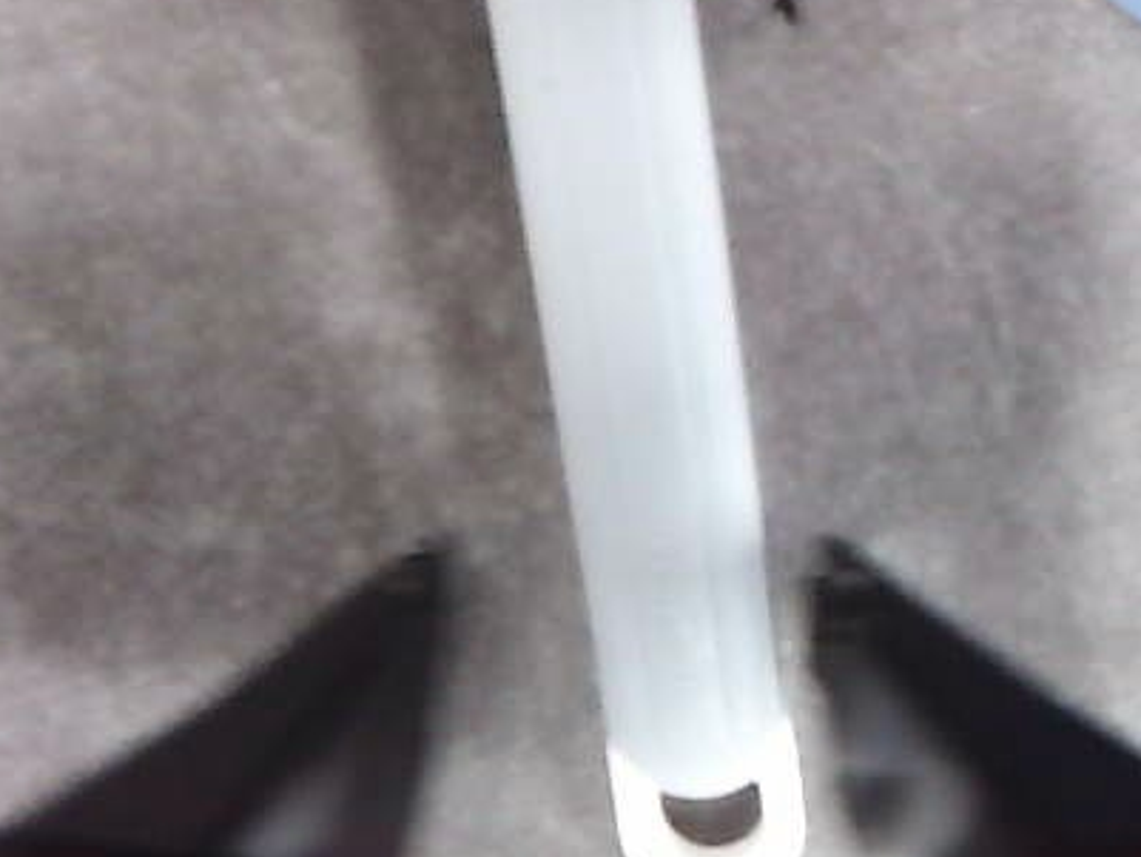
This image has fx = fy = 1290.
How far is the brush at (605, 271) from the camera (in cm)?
12.5
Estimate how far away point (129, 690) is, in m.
0.14
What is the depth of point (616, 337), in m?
0.12
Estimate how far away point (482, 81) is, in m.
0.14
